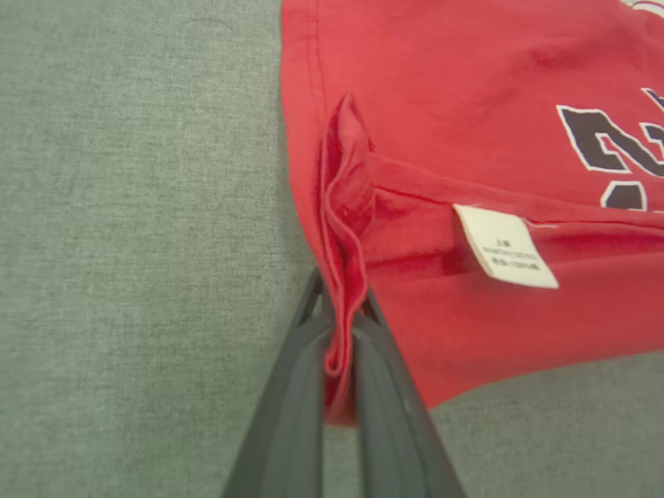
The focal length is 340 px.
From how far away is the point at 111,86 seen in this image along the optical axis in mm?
129

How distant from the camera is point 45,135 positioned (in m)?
0.116

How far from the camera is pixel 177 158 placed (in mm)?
122

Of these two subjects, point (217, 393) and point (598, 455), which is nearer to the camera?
point (217, 393)

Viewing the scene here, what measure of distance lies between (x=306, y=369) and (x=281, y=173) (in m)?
0.082

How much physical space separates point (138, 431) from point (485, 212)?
0.460 feet

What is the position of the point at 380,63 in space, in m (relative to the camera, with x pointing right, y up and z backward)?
(0.023, 0.089, -0.162)

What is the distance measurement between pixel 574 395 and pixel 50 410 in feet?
0.579

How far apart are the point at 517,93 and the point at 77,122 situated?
201mm

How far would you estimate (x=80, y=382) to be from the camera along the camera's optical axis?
3.61 inches

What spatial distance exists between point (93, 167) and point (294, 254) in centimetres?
7.7

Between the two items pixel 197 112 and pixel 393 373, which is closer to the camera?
pixel 393 373

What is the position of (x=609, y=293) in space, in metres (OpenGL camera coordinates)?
(0.112, -0.018, -0.133)

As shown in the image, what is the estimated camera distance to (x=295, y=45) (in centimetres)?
15.5

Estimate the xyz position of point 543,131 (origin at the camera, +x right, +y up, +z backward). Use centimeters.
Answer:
(10.6, 5.9, -16.9)

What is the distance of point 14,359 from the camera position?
90 millimetres

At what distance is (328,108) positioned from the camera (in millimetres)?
140

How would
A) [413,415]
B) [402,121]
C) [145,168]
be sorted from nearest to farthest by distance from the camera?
[413,415]
[145,168]
[402,121]

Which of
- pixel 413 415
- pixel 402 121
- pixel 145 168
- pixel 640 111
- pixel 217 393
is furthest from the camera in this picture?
pixel 640 111

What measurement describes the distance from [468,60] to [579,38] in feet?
0.283

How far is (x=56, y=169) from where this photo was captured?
112mm

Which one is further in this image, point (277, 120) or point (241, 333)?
point (277, 120)

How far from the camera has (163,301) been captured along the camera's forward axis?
10.4cm
